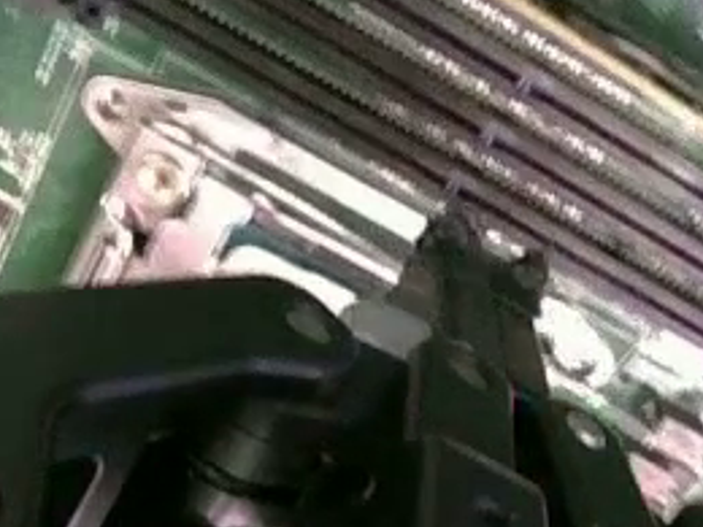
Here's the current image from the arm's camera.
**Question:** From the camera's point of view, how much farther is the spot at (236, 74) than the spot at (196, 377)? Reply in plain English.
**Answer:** 2.9 inches behind.

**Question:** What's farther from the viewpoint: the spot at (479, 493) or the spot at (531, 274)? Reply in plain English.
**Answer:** That's the spot at (531, 274).

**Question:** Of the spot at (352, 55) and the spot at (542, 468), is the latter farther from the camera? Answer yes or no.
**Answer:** no

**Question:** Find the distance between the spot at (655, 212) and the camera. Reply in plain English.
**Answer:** Approximately 7.0 inches.

